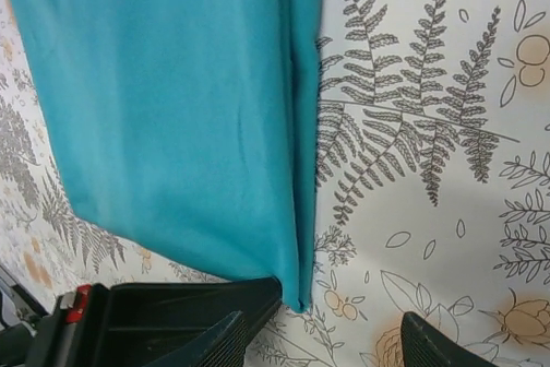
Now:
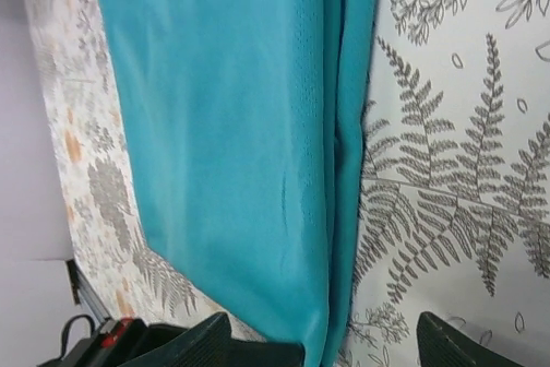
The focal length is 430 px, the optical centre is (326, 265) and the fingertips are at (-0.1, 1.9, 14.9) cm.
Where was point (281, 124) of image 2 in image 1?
[233, 49]
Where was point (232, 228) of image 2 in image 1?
[180, 172]
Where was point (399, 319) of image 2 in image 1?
[346, 241]
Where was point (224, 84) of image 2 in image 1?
[159, 13]
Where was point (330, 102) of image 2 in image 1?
[284, 20]
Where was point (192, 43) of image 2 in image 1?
out of view
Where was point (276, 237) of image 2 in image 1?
[233, 174]
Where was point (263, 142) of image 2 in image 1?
[212, 73]
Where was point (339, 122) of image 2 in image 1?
[294, 44]
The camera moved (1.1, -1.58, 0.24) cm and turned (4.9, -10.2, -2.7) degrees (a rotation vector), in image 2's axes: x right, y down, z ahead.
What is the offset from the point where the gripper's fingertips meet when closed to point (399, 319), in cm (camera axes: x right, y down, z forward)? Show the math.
Match in image 1: (346, 241)
Lens distortion: small
Without the rotation = (346, 241) rotated by (-4.9, 10.2, 2.7) degrees = (424, 281)
Parallax in y = 281 - 319 = -38 px
Pixels from centre = 281 - 265 = 16 px
Depth = (focal length × move down - pixels from centre × move ahead) / parallax = (430 × (-1.58) - 16 × 0.24) / (-38) = (-679.4 - 3.84) / (-38) = -683.24 / (-38) = 18.0 cm
Right of the camera = (x - centre x) × depth / focal length = (399 - 326) × 18.0 / 430 = 3.1 cm
Down from the camera = (y - centre y) × depth / focal length = (319 - 265) × 18.0 / 430 = 2.3 cm
From the fingertips = (right, down, depth) - fingertips = (3.1, 2.3, 18.0) - (-0.1, 1.9, 14.9) = (3.2, 0.4, 3.1) cm
If I closed now, would that point be between the fingertips? no
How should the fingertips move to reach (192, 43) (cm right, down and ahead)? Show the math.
Match in image 1: out of view, so can't triangulate
Depth ≈ 20.7 cm
Right of the camera = (x - centre x) × depth / focal length = (192 - 326) × 20.7 / 430 = -6.5 cm
Down from the camera = (y - centre y) × depth / focal length = (43 - 265) × 20.7 / 430 = -10.7 cm
From the fingertips = (right, down, depth) - fingertips = (-6.5, -10.7, 20.7) - (-0.1, 1.9, 14.9) = (-6.4, -12.6, 5.8) cm
If I closed now, would that point be between the fingertips? no
